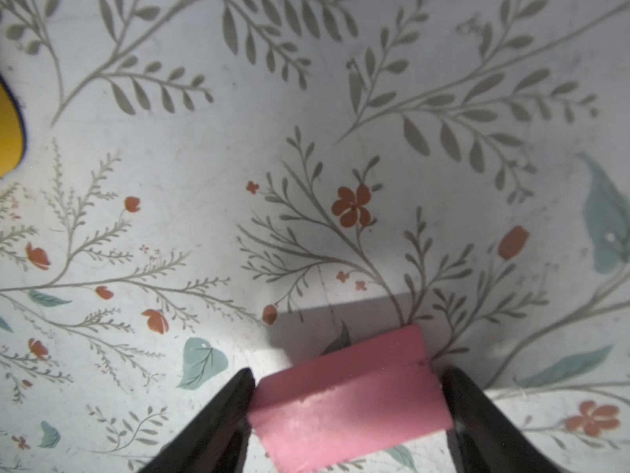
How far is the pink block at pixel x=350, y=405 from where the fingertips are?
0.013 m.
